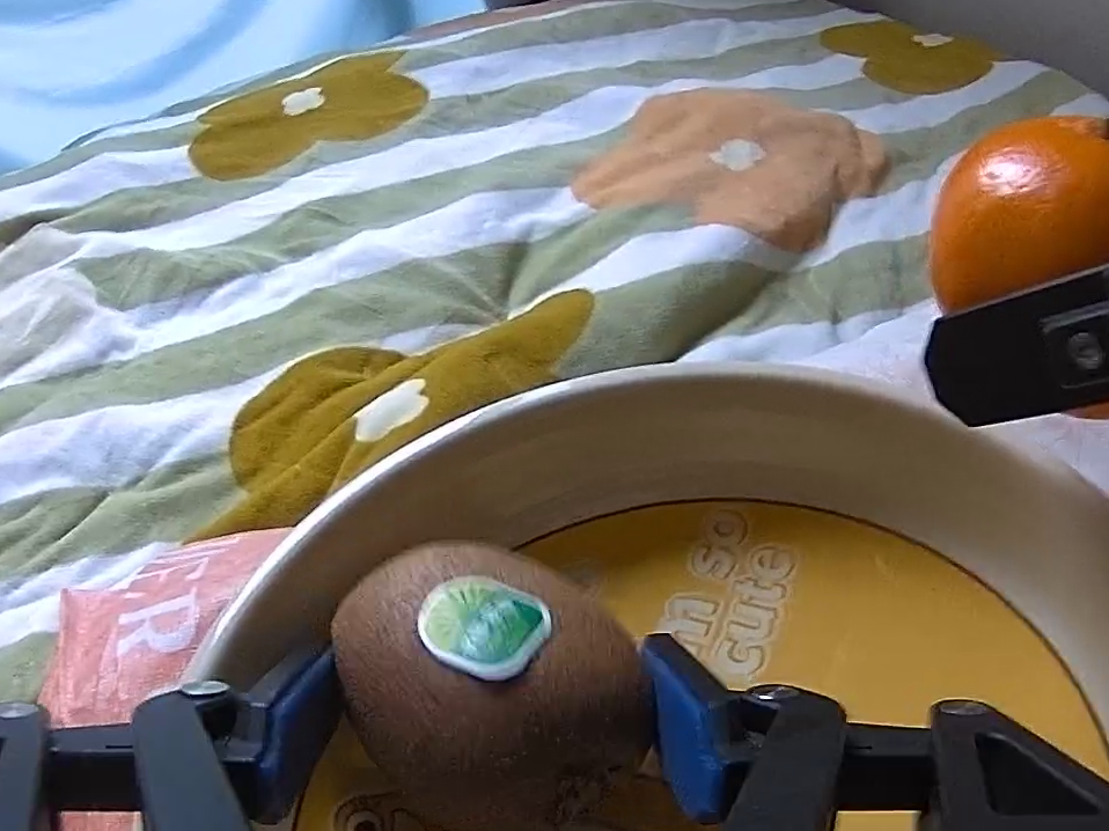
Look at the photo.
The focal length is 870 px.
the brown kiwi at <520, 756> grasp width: 0.05 m
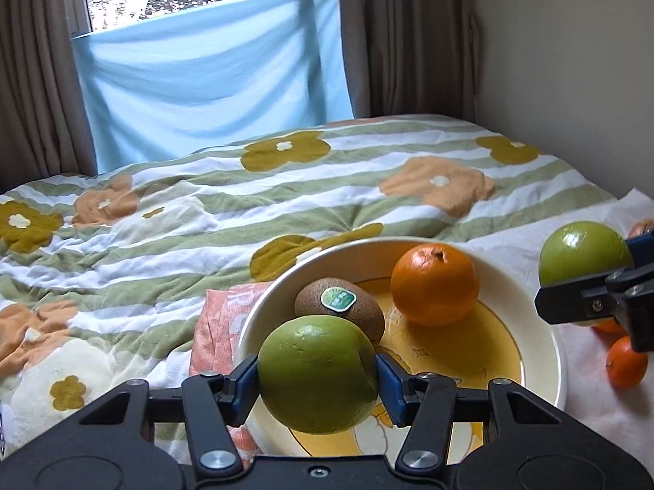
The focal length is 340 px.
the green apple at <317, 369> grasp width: 0.04 m
